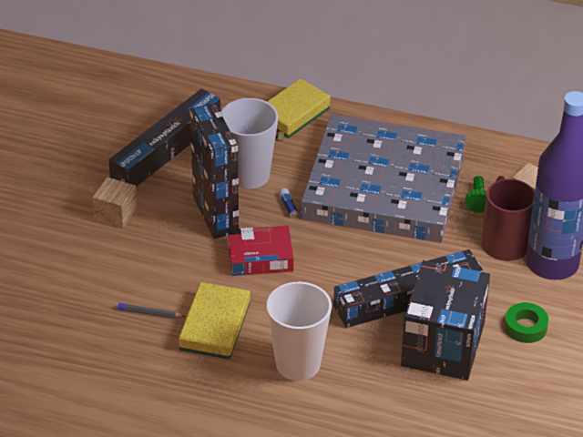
Q1. How far away from the viewer does the bottle located at column 559, row 199 sit in cm? Return JSON.
A1. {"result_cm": 260}

Q2. What's the depth of the sponge located at column 214, row 320 in this frame in cm? Return JSON.
A2. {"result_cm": 261}

Q3. For the spot at column 397, row 289 and the spot at column 443, row 86, whose distance to the camera is larger? Return JSON.
A3. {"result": "spot at column 443, row 86"}

Q4. how far away is the spot at column 106, row 274 from the camera in this shot
(Unit: cm) Return JSON.
A4. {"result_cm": 271}

Q5. Distance between the spot at column 418, row 323 and the bottle located at column 559, row 199 please
(Unit: cm) Return JSON.
A5. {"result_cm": 27}

Q6. Estimate depth: the spot at column 418, row 323. (Unit: cm) Return JSON.
A6. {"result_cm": 252}

Q7. Give me the range from the camera to the battery located at column 288, row 203. (Unit: cm) Return JSON.
A7. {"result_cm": 279}

